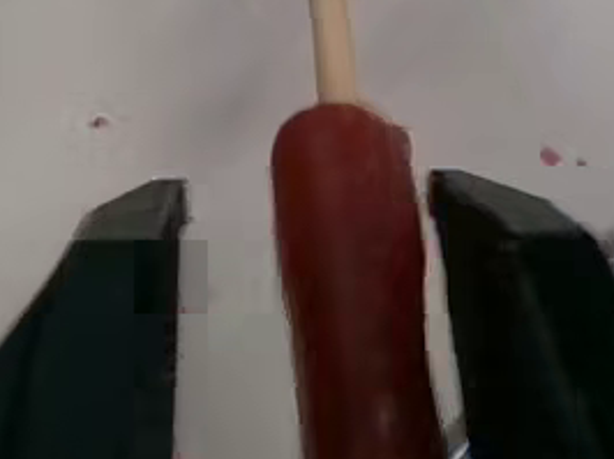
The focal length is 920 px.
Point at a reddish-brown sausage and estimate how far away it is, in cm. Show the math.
Location: (352, 337)
Opposite edges: (299, 403), (430, 390)
Size in the image = sqrt((430 - 299)^2 + (403 - 390)^2) = 132 px
Actual size: about 1.3 cm
Depth = focal length * actual size / size in the image = 920 * 1.3 / 132 = 9.1 cm
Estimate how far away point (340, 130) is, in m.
0.104
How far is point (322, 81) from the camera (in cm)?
11.8
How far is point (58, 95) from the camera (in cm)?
20.6
